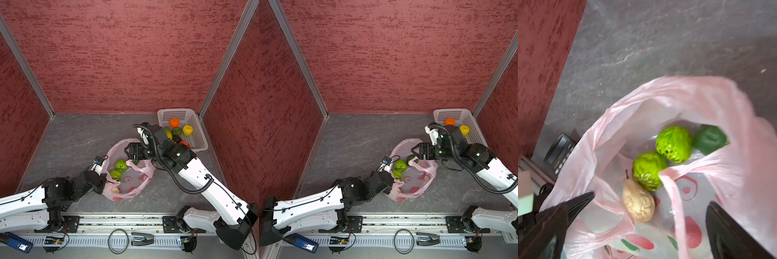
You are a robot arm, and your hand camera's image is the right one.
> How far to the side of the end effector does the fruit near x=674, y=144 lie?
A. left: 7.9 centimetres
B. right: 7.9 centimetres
B.
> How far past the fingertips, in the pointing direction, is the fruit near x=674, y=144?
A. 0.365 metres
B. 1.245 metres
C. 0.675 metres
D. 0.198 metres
D.
